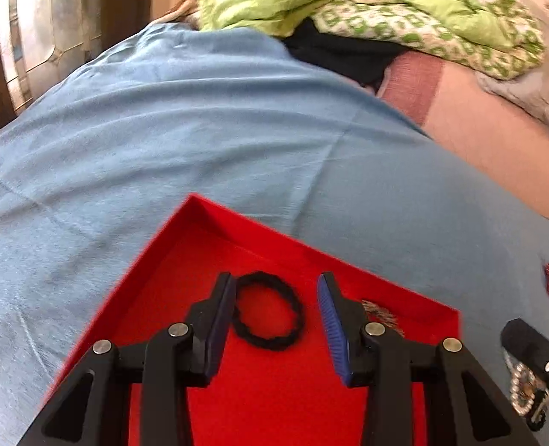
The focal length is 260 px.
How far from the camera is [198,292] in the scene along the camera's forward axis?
170mm

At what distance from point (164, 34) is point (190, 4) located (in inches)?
6.00

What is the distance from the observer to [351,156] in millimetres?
319

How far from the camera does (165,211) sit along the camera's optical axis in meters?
0.205

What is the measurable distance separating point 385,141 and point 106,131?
0.384m

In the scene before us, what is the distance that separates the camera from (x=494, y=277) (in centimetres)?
25.0

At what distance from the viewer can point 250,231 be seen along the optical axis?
0.184 metres

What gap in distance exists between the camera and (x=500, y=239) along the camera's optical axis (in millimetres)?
300

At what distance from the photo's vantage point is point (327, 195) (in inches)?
10.35

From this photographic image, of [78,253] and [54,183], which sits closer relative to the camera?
[78,253]

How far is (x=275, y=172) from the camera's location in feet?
0.864

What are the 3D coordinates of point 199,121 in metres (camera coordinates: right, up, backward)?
(-0.087, 0.116, -0.278)

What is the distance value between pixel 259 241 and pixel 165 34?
50.4 cm

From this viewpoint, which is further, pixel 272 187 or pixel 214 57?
pixel 214 57

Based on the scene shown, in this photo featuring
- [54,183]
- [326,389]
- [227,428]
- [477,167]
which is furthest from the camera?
[477,167]

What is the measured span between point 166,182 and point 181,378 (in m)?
0.190

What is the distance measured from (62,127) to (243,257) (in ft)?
0.886

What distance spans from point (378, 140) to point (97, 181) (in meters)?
0.371

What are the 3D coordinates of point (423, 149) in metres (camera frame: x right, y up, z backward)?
(0.263, 0.127, -0.398)

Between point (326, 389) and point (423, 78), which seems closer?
point (326, 389)

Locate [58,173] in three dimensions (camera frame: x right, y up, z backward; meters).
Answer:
(-0.213, 0.045, -0.190)

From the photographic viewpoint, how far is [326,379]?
15.3cm

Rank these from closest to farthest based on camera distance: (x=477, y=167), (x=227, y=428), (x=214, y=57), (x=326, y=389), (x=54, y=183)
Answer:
(x=227, y=428), (x=326, y=389), (x=54, y=183), (x=214, y=57), (x=477, y=167)
